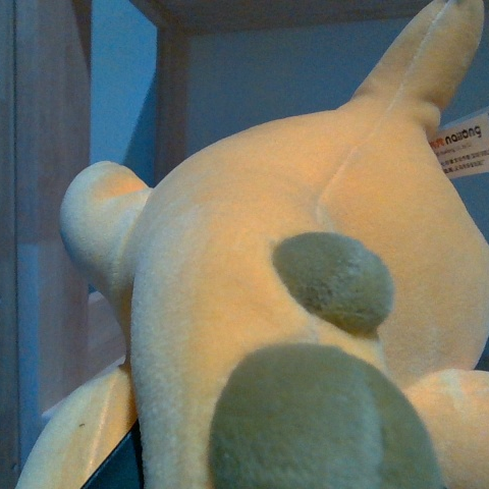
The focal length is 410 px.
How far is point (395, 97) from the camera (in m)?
0.156
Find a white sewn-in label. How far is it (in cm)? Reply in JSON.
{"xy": [477, 138], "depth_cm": 16.3}
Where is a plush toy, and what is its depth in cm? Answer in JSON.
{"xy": [303, 305], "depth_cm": 6.7}
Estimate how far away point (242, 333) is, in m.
0.063
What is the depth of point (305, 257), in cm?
6.9
